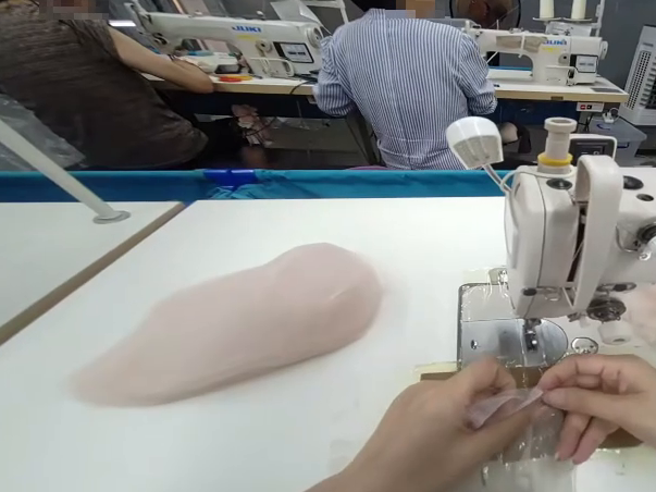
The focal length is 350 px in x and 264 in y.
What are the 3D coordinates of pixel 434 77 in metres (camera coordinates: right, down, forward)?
(0.234, -0.563, 0.877)

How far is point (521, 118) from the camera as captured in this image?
125.3 centimetres

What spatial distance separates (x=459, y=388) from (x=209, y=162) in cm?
173.9

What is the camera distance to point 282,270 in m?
0.36

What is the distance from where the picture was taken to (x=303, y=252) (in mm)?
398

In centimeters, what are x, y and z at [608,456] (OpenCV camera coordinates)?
(17.5, 20.0, 18.7)

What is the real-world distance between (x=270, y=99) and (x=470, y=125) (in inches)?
69.38

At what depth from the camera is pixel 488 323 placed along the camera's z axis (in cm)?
31.3

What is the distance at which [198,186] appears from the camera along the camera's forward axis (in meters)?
0.78

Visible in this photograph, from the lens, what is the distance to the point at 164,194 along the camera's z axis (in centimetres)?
80.4

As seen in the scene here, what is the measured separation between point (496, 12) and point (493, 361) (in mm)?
2398

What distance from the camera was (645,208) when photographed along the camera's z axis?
0.12m

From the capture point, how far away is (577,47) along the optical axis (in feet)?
3.30

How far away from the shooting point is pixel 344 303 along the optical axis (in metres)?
0.34

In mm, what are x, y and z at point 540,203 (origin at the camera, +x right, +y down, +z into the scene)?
(89, -27, 141)
